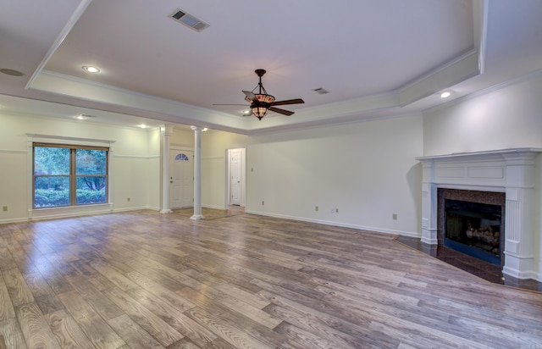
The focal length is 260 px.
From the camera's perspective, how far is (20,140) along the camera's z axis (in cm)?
674

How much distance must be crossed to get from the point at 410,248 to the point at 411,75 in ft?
9.49

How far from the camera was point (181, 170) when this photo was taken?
9.43 metres

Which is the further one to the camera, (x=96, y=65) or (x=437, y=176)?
(x=437, y=176)

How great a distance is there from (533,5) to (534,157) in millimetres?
2176

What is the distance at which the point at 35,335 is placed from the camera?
81.4 inches

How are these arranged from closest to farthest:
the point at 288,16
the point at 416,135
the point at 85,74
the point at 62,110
the point at 288,16 < the point at 85,74 < the point at 416,135 < the point at 62,110

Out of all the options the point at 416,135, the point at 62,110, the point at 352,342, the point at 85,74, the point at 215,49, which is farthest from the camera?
the point at 62,110

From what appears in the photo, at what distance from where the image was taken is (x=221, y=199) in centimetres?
908

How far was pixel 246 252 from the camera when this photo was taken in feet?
14.1

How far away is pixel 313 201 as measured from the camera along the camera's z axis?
6770mm

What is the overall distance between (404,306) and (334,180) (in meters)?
4.03

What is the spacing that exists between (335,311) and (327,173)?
4.36m

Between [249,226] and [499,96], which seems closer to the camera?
[499,96]

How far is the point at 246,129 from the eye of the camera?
722 cm

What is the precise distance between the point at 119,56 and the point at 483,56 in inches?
171

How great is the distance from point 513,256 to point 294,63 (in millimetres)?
3861

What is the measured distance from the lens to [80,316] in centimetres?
235

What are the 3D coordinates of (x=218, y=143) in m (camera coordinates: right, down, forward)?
(-1.87, -1.09, 9.11)

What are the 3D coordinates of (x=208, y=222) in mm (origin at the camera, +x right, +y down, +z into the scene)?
(-1646, 1265, 6832)

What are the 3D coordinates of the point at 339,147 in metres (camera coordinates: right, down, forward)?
(1.67, -0.65, 6.34)

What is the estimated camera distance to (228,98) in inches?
210

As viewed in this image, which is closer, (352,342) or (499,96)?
(352,342)
